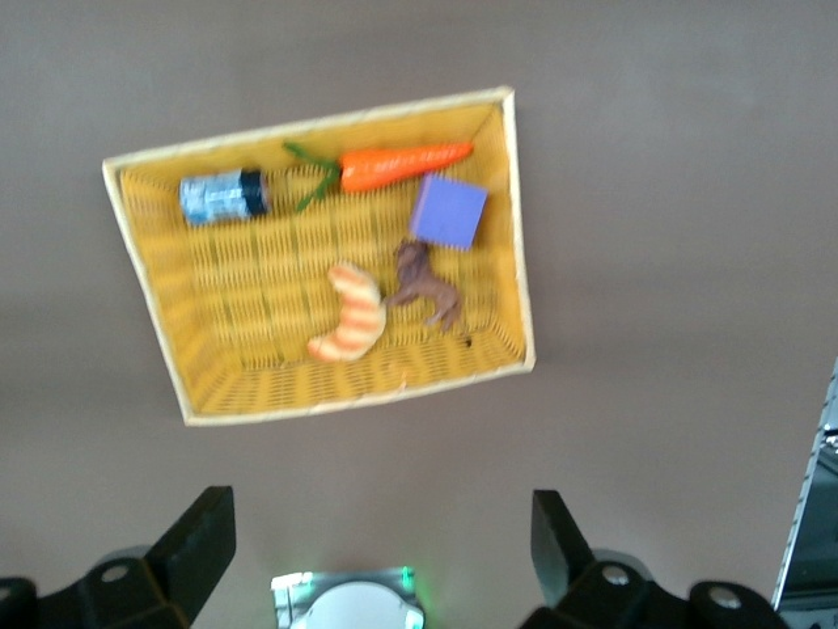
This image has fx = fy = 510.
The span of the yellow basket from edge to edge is 38.3 cm.
